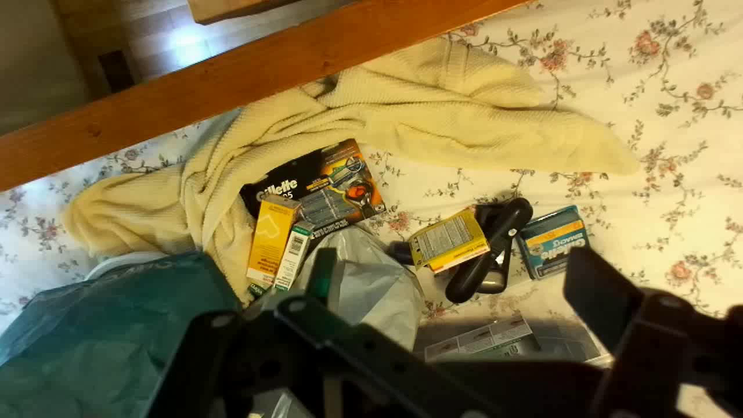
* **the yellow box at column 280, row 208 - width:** 4.9 centimeters
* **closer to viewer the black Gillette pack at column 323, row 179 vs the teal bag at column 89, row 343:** the teal bag
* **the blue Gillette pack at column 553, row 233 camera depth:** 63.5 centimeters
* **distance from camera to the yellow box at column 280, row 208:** 62.0 centimeters
